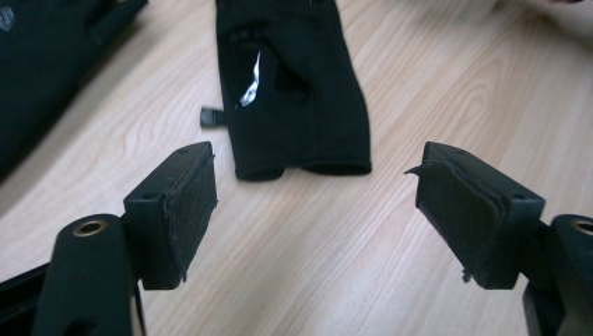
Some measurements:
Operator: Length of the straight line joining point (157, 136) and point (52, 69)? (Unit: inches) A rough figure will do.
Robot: 3 inches
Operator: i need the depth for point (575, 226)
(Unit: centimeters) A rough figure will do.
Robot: 6 centimeters
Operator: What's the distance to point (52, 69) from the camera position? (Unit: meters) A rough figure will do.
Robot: 0.17 meters
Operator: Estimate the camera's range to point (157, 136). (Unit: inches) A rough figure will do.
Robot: 7 inches
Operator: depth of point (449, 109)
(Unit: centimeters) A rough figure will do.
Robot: 23 centimeters
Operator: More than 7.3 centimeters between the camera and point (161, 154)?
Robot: yes
